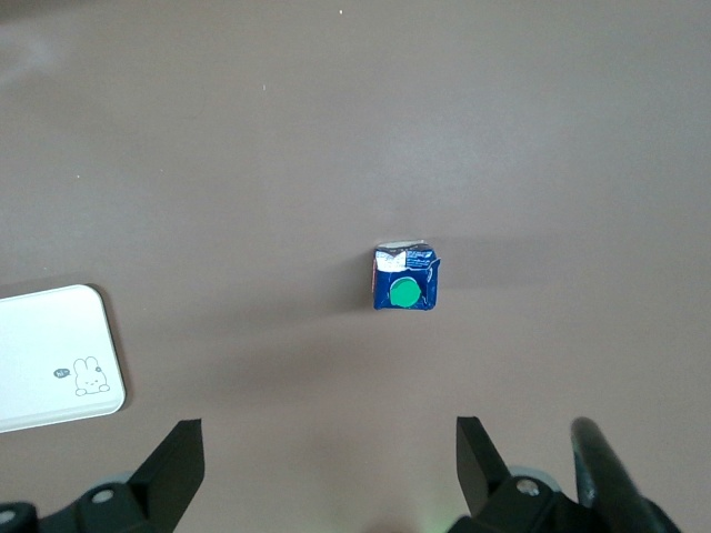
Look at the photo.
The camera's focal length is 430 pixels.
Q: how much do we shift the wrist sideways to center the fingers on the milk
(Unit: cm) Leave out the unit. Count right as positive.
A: 6.5
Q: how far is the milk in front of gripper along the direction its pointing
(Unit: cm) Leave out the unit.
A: 30.4
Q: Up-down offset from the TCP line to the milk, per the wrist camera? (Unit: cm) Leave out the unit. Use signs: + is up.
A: 1.2
